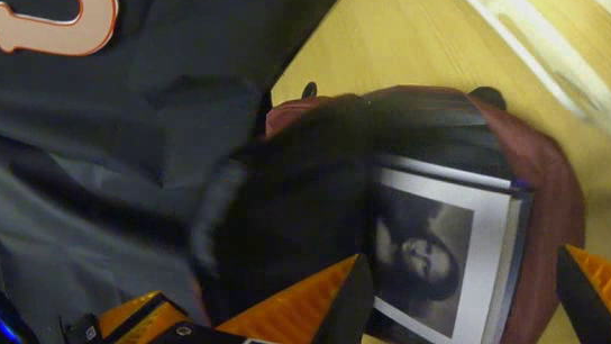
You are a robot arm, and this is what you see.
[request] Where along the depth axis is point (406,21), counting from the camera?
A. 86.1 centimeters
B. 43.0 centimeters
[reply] B
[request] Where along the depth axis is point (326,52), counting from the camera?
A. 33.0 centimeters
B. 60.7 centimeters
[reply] B
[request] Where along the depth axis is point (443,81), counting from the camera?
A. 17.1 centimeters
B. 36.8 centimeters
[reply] B
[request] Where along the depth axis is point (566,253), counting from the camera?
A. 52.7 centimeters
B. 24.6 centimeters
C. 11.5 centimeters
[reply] C
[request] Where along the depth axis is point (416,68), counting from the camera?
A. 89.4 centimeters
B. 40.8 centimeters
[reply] B
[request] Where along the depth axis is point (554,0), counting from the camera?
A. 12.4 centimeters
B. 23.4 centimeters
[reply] B
